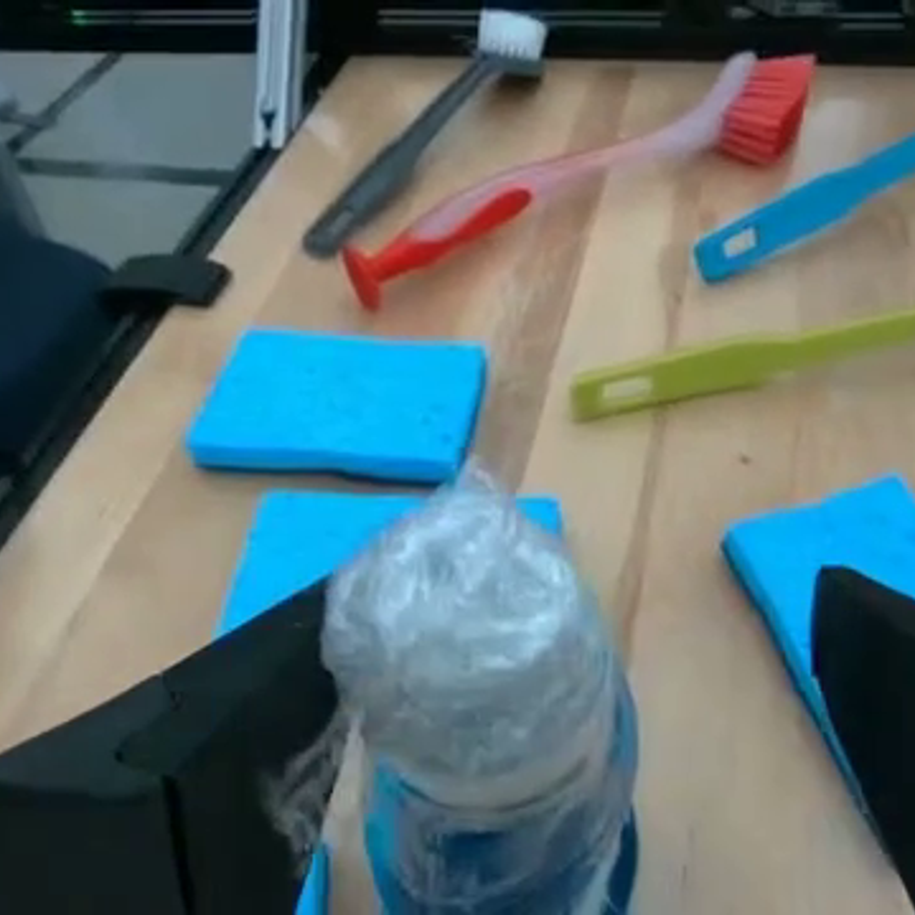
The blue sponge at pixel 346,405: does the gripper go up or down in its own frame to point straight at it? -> down
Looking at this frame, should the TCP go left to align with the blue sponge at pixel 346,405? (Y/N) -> Y
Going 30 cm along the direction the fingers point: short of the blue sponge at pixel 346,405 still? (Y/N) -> N
